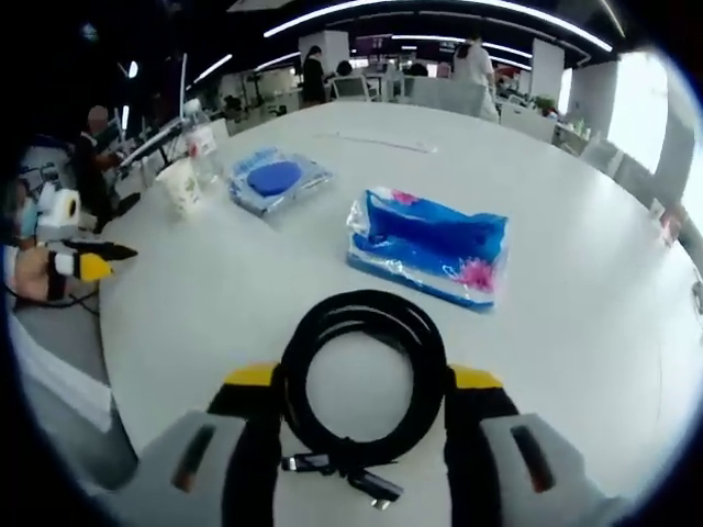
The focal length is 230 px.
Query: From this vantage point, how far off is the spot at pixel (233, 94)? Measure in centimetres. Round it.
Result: Its depth is about 361 cm.
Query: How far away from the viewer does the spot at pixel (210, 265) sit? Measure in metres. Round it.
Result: It's 0.21 m away.
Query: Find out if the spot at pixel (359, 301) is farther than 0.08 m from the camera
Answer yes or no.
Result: Yes.
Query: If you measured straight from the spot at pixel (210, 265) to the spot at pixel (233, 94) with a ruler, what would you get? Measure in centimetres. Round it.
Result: 598 cm or so.
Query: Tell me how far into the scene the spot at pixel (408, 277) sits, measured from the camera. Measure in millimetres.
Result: Somewhere near 178 mm.
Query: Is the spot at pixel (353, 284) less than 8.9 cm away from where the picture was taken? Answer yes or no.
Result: No.
